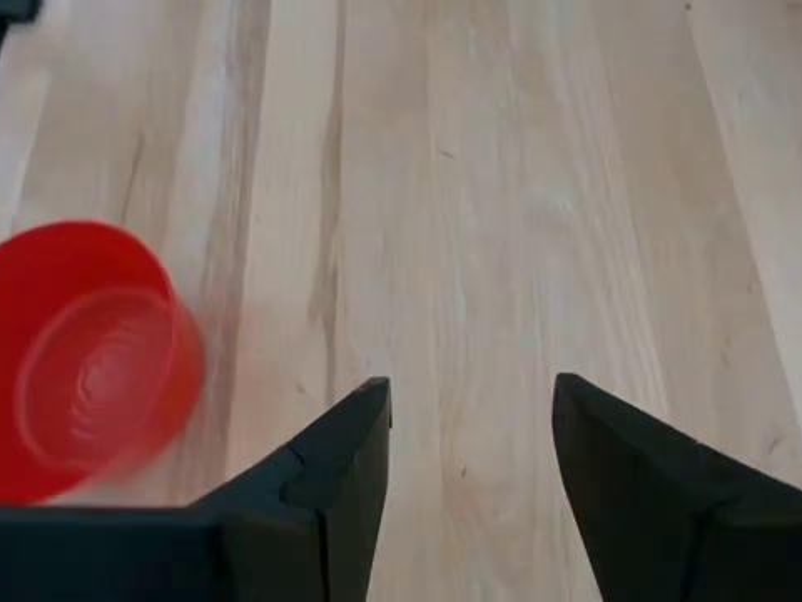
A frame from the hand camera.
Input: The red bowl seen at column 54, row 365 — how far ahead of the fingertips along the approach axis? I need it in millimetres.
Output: 143
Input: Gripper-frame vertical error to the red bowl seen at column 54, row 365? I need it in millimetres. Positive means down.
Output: 68
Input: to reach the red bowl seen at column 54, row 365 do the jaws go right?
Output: No
